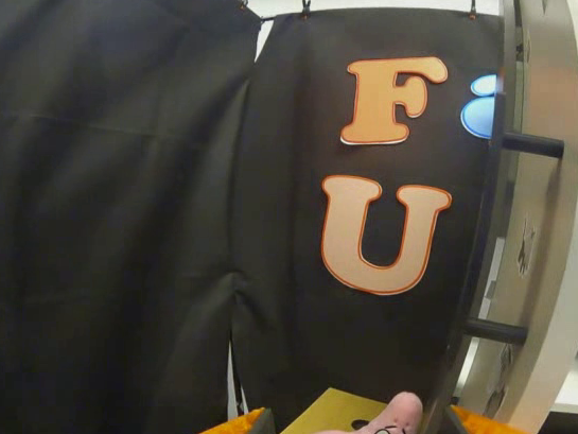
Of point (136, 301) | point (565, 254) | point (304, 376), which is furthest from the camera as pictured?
point (304, 376)

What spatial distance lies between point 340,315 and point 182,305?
16.16 inches

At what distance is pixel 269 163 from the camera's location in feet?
3.062

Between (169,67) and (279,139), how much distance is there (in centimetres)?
39.0

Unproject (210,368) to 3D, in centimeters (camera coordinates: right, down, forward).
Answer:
(-23.8, 46.3, 84.1)

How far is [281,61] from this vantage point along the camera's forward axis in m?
1.000

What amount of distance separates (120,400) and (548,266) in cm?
86.6

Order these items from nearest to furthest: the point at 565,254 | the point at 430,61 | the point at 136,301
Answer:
the point at 565,254 < the point at 136,301 < the point at 430,61

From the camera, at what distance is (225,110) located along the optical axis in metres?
0.902

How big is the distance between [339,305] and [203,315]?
36.0cm

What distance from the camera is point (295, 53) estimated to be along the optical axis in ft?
3.299

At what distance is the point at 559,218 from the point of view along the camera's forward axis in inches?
4.45

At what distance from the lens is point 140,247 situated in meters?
0.709

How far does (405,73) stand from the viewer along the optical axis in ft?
2.690

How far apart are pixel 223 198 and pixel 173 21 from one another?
1.903 ft

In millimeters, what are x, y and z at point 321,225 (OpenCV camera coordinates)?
(86, 25, 886)

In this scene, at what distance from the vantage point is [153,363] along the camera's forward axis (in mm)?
714

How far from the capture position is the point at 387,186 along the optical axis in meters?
0.807

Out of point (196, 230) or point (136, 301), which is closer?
point (136, 301)

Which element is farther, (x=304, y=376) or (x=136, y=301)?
(x=304, y=376)

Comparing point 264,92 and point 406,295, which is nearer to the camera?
point 406,295

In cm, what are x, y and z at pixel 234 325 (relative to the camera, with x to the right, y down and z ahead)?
(-16.1, 33.4, 89.6)

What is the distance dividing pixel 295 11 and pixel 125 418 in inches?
60.49
